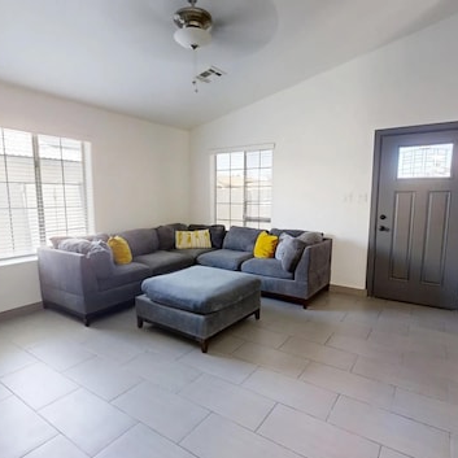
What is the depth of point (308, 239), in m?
3.984
